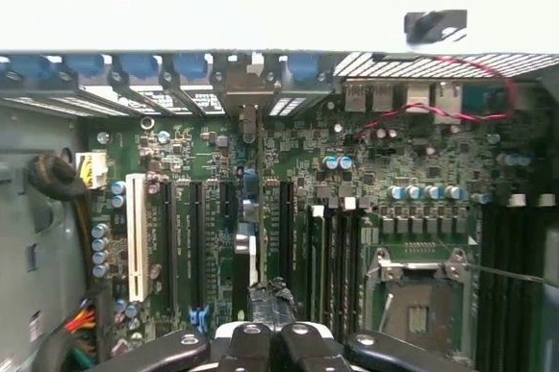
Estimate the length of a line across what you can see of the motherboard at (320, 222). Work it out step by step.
True size ≈ 27.3 cm
Edge pixels: (93, 211), (480, 231)
Size in pixels = √((480 − 93)² + (231 − 211)²) = 388 px
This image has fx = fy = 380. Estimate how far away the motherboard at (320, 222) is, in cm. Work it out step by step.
Depth = focal length × true size ÷ size in pixels = 380 × 27.3 ÷ 388 = 26.7 cm
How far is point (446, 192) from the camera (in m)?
0.262
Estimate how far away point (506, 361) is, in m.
0.272
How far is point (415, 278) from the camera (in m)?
0.267
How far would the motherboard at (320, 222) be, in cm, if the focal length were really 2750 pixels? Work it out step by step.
Depth = focal length × true size ÷ size in pixels = 2750 × 27.3 ÷ 388 = 193.5 cm
